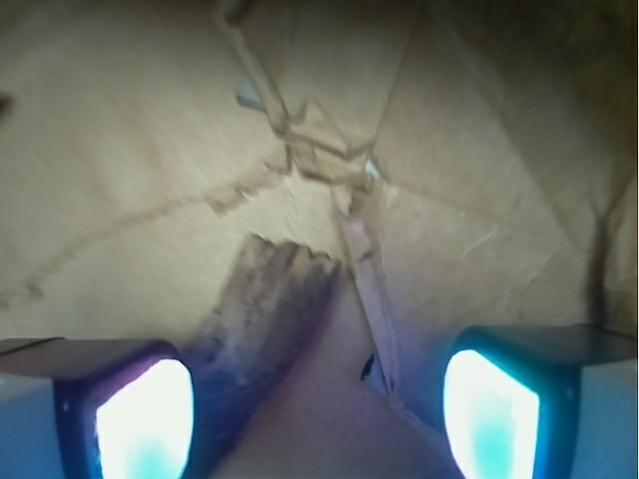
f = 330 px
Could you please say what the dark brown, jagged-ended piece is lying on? It is lying on a tan, paper-like surface.
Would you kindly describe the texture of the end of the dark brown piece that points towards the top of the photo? Rough and jagged.
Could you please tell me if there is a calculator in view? No, there isn't.
How far is the surface at (228, 99) to the wood chip near (262, 304)? approx. 5.4 centimeters
So how far away from us is the surface at (132, 99) in this picture? approx. 8.6 centimeters
